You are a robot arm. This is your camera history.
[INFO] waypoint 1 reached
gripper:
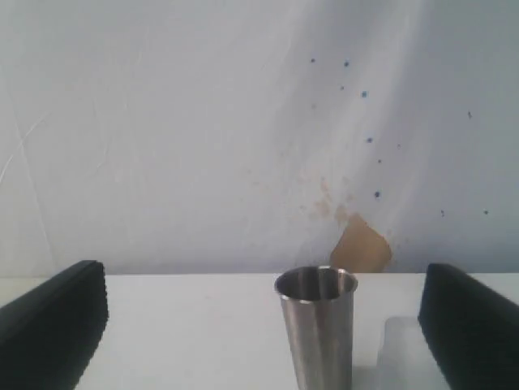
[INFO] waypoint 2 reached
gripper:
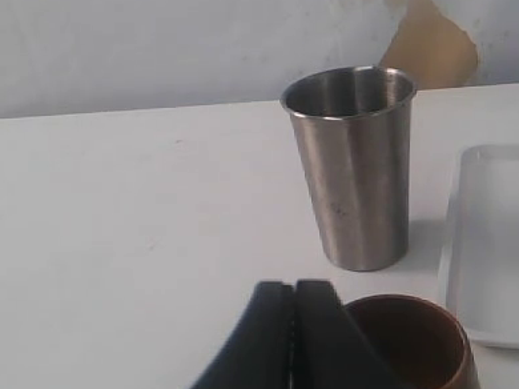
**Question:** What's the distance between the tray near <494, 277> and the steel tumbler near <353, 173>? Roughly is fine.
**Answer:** 114 mm

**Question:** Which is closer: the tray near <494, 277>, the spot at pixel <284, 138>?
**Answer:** the tray near <494, 277>

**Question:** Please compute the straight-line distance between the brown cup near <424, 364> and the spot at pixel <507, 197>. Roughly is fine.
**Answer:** 230 mm

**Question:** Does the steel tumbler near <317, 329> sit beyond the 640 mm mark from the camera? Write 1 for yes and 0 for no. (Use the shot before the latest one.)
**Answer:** 0

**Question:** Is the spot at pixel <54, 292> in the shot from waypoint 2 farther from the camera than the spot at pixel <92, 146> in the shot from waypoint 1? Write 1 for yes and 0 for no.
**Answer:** 0

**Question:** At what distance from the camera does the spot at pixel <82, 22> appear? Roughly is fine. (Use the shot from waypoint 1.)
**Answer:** 738 mm

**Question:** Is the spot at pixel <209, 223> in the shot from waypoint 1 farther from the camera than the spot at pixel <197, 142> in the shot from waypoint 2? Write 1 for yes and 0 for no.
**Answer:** 1

